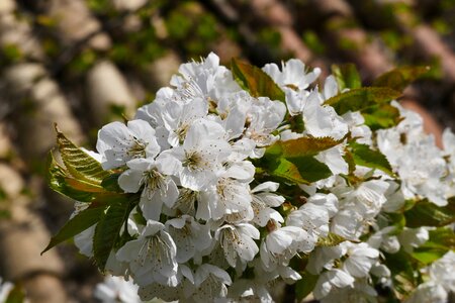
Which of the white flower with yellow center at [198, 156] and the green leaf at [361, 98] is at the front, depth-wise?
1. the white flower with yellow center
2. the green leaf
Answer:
1
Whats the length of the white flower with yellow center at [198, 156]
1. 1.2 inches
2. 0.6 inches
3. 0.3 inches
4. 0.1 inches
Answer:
1
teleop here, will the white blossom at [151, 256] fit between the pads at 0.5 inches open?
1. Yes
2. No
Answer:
2
